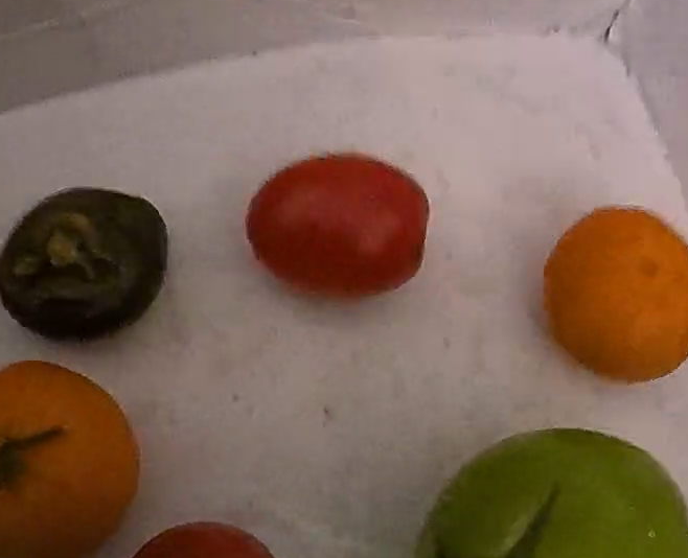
The spot at 21,308 is at a depth of 13.9 cm.
The spot at 547,229 is at a depth of 17.6 cm.
The spot at 96,422 is at a depth of 12.1 cm.
The spot at 687,411 is at a depth of 16.4 cm.
The spot at 329,146 is at a depth of 17.9 cm.
